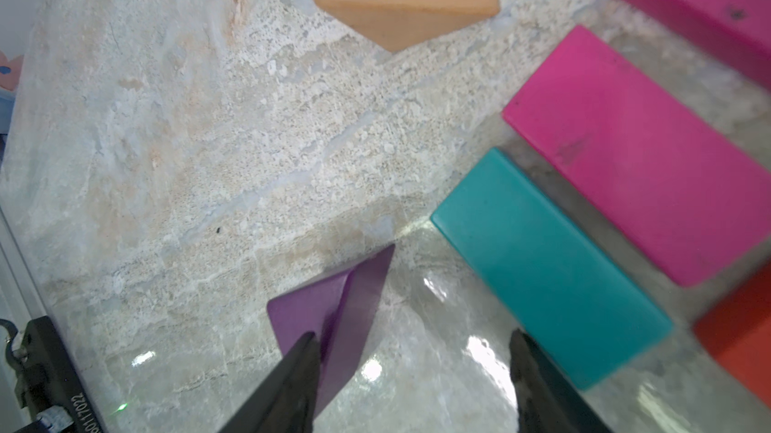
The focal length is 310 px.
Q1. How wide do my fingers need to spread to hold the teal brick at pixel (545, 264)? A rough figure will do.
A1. Roughly 3 centimeters

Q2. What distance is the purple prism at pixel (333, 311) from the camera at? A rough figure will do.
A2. Roughly 10 centimeters

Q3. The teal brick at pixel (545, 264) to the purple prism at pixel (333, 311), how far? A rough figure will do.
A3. Roughly 7 centimeters

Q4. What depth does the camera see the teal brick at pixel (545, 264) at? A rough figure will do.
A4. Roughly 8 centimeters

